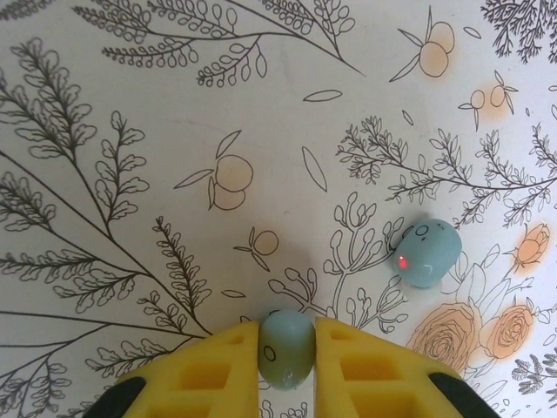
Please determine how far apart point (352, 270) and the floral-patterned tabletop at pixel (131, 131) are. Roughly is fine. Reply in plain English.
71 mm or so.
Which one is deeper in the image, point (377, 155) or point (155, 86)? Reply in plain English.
That's point (377, 155).
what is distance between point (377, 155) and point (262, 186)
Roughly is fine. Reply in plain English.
~35 mm
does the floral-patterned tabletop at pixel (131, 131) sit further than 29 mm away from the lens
yes
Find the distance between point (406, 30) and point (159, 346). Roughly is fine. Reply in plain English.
They're about 104 mm apart.
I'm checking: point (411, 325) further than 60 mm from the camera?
yes
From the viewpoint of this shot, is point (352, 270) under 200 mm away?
yes
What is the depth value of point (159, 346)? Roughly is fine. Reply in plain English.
It's 85 mm away.
